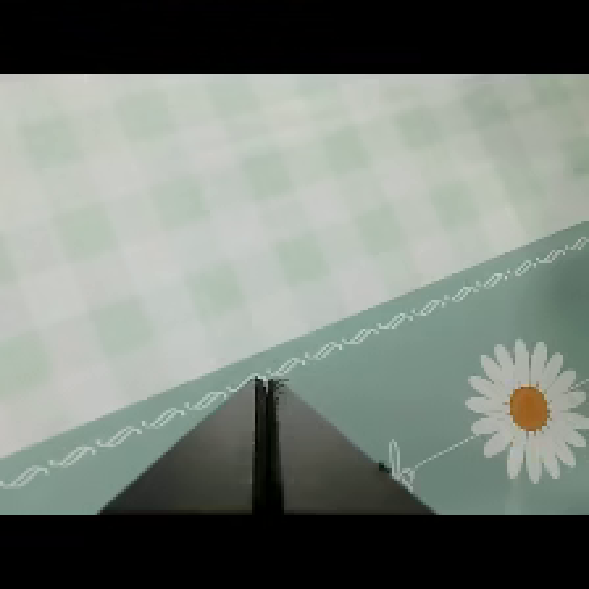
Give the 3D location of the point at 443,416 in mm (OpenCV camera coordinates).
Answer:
(143, 95, 533)

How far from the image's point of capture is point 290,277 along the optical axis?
1.723ft

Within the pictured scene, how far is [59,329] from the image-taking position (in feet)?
1.539

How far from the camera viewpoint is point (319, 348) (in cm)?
51.8

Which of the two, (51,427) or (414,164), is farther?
(414,164)

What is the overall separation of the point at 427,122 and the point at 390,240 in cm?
12.8

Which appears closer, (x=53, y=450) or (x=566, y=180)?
(x=53, y=450)

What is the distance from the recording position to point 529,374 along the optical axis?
22.18 inches

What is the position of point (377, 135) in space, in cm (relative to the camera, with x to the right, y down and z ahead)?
(9.4, -15.5, 57.6)

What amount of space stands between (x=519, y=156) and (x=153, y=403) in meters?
0.418

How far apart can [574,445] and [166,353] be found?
36.6cm

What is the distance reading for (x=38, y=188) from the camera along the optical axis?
1.597 ft

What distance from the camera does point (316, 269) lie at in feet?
1.748

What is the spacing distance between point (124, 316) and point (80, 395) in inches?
2.65

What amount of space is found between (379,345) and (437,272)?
0.296 ft

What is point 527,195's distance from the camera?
0.605 metres

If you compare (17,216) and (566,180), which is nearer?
(17,216)

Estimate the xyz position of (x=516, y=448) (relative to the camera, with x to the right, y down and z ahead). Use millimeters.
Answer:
(209, 124, 544)

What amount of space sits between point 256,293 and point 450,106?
0.894 feet

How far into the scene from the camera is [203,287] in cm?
50.4

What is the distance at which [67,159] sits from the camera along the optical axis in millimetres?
497
